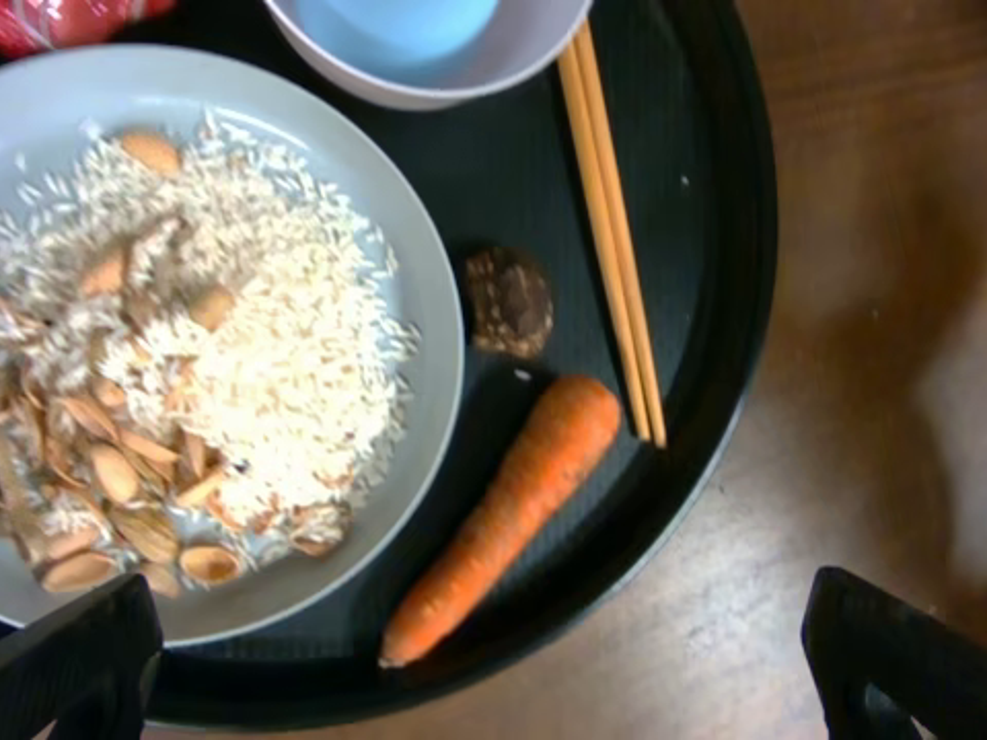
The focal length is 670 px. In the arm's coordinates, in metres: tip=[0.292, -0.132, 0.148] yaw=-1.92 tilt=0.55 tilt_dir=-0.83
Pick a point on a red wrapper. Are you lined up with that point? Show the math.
Red wrapper: pixel (17, 33)
Spot straight below the gripper: (369, 474)
Gap right in the image ≈ -0.108 m
Gap up in the image ≈ 0.137 m
Image right, in the arm's axes = (cos(yaw), sin(yaw)) = (cos(-1.92), sin(-1.92)) = (-0.342, -0.940)
Image up, in the arm's axes = (-sin(yaw), cos(yaw)) = (0.940, -0.342)
Move = gap right × image right + gap up × image up = -0.108 × (-0.342, -0.940) + 0.137 × (0.940, -0.342) = (0.166, 0.055) m
Target = tip + move = (0.292, -0.132) + (0.166, 0.055) = (0.458, -0.077) m
Length of the move = √(0.166² + 0.055²) = 0.175 m
Lined up (within 0.02 m)? 0.175 ≥ 0.02, so no
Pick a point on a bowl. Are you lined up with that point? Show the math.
Bowl: pixel (13, 122)
Spot straight below the gripper: (369, 474)
Gap right in the image ≈ -0.111 m
Gap up in the image ≈ 0.112 m
Image right, in the arm's axes = (cos(yaw), sin(yaw)) = (cos(-1.92), sin(-1.92)) = (-0.342, -0.940)
Image up, in the arm's axes = (-sin(yaw), cos(yaw)) = (0.940, -0.342)
Move = gap right × image right + gap up × image up = -0.111 × (-0.342, -0.940) + 0.112 × (0.940, -0.342) = (0.143, 0.066) m
Target = tip + move = (0.292, -0.132) + (0.143, 0.066) = (0.435, -0.066) m
Length of the move = √(0.143² + 0.066²) = 0.157 m
Lined up (within 0.02 m)? 0.157 ≥ 0.02, so no
